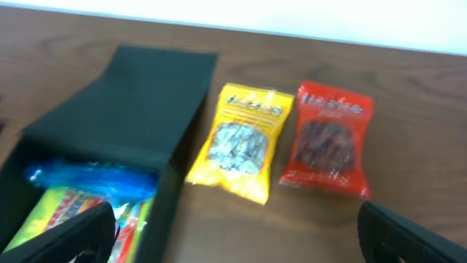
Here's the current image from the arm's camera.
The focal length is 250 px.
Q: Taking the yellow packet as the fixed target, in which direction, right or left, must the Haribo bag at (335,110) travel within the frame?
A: left
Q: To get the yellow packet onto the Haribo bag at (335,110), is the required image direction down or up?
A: up
